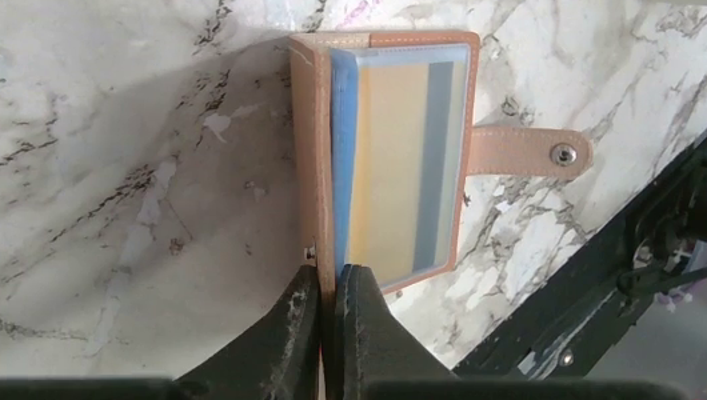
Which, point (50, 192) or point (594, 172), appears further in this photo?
point (594, 172)

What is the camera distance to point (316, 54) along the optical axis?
0.390ft

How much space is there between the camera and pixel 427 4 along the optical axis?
0.21 meters

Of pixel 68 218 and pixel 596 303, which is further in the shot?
pixel 596 303

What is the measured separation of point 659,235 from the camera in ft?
1.38

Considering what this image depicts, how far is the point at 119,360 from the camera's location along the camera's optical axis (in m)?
0.17

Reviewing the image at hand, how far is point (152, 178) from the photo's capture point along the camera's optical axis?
16.2cm

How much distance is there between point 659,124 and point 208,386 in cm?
39.4

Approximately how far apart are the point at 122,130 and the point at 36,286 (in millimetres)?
46

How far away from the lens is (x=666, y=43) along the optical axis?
1.176 feet

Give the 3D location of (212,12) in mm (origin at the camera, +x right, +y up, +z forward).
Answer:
(-39, 52, 160)

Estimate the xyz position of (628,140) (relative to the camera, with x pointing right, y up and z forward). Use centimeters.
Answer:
(17.5, 3.8, 36.2)

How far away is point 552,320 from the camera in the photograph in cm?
36.3

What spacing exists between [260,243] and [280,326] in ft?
0.32

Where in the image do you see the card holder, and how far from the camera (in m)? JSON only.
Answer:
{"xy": [394, 152], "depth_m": 0.194}

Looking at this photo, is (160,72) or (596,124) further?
(596,124)

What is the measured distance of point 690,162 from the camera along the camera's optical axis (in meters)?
0.44

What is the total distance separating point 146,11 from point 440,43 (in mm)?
92
